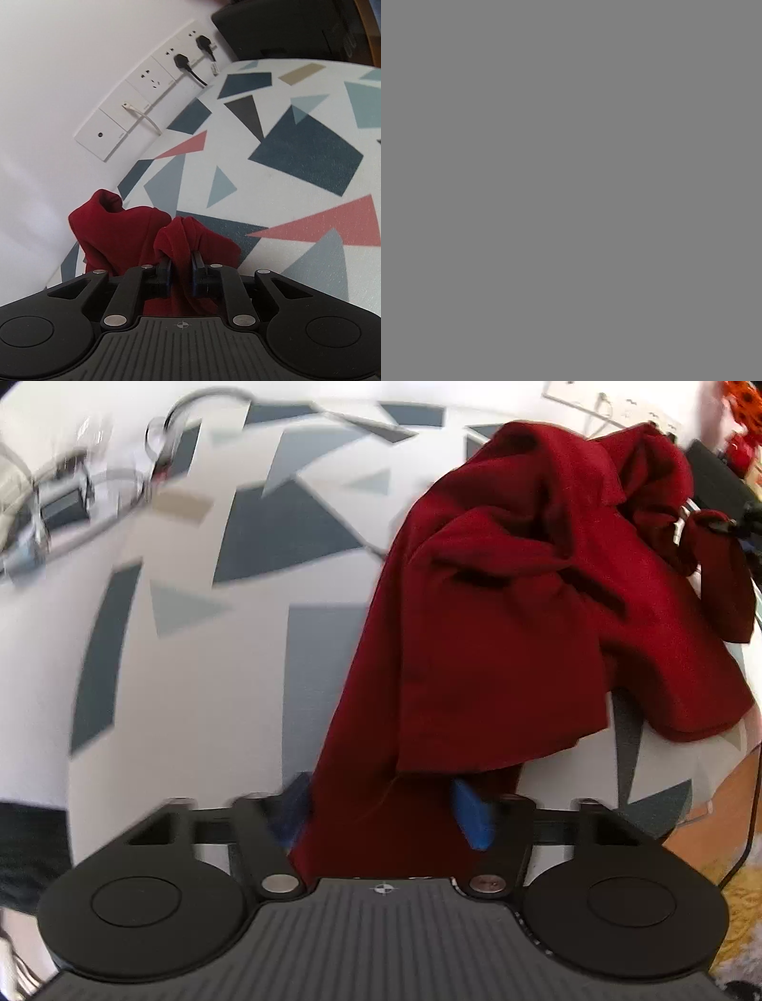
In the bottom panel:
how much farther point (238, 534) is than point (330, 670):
0.048 m.
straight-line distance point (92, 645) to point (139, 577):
0.062 m.
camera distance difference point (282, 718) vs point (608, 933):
0.138 m.
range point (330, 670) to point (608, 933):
0.174 m.
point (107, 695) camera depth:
0.166 m.
